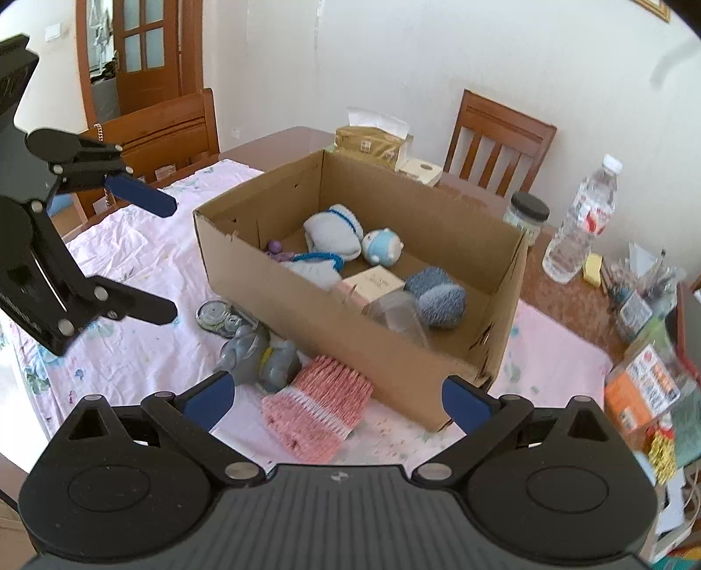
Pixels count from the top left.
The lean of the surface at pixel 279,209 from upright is 1°.
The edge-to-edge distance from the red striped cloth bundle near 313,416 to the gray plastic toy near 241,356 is 0.9 inches.
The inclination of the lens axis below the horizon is 44°.
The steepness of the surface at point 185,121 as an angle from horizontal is 77°.
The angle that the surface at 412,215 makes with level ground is 89°.
